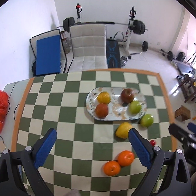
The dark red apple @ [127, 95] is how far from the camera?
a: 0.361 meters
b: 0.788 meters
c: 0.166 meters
a
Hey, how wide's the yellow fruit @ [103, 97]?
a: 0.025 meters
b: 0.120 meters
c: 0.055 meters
c
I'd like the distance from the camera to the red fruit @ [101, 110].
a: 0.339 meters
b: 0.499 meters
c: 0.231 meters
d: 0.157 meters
a
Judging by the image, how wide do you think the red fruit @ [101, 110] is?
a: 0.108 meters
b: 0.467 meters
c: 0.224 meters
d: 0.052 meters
d
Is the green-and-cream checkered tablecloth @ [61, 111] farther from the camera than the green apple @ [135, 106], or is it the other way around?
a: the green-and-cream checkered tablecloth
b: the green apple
a
